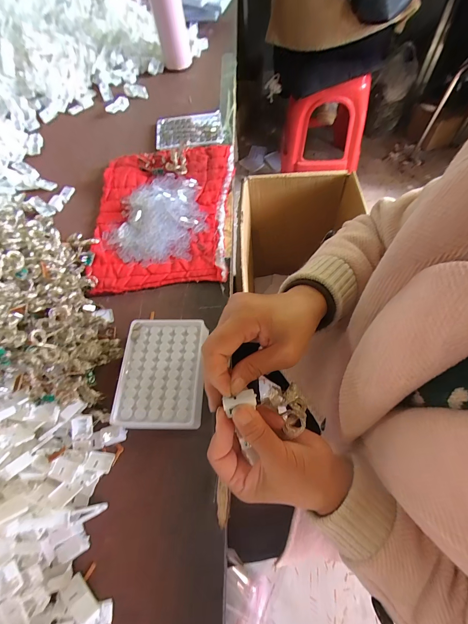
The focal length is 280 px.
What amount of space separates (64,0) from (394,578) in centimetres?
121.2

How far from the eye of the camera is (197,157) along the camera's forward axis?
22.19 inches

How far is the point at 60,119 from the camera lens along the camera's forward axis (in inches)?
27.05

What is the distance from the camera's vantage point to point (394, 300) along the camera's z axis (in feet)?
0.729

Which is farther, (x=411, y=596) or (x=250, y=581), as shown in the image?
(x=250, y=581)

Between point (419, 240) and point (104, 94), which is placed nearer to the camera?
point (419, 240)

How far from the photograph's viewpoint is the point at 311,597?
28.61 inches

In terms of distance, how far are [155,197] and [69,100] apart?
1.449ft

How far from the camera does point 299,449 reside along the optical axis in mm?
214

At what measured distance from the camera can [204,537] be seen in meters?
0.266

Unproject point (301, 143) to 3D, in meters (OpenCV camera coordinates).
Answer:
(0.334, -0.796, 1.434)

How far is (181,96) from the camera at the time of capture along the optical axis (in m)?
0.684

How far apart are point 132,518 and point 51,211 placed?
1.659 feet

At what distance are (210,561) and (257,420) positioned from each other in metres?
0.179

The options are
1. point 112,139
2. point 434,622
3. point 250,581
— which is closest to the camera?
point 434,622

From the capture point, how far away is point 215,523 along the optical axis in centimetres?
27.1

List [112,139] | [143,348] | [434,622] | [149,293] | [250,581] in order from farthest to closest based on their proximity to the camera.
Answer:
[112,139]
[250,581]
[149,293]
[143,348]
[434,622]

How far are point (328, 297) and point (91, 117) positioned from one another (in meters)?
0.722

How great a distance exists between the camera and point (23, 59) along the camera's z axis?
2.294 ft

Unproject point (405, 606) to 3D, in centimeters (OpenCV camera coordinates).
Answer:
(14.0, 24.1, 19.1)

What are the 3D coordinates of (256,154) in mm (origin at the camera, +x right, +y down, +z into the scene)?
(141, -889, 1726)

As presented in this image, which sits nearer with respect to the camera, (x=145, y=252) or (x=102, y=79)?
(x=145, y=252)

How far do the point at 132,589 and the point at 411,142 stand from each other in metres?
2.123
